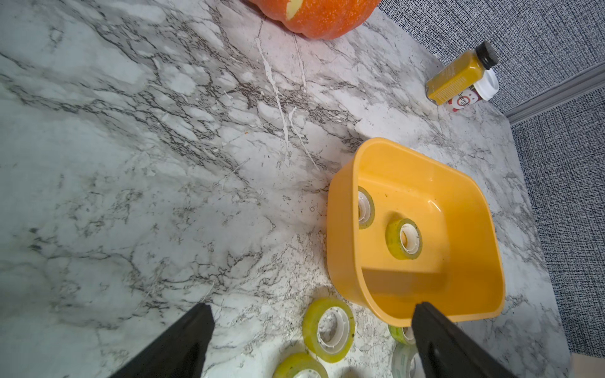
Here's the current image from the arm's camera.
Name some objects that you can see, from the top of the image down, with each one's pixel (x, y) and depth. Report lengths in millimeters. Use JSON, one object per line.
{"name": "yellow bottle", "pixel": [469, 67], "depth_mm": 347}
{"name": "white bottle", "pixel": [486, 87], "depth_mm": 377}
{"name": "green tape roll", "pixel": [366, 212], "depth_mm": 239}
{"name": "green tape roll", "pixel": [404, 239], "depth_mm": 267}
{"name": "yellow plastic bin", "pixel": [458, 269], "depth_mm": 297}
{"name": "green tape roll", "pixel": [405, 335], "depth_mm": 225}
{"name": "green tape roll", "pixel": [332, 351], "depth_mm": 183}

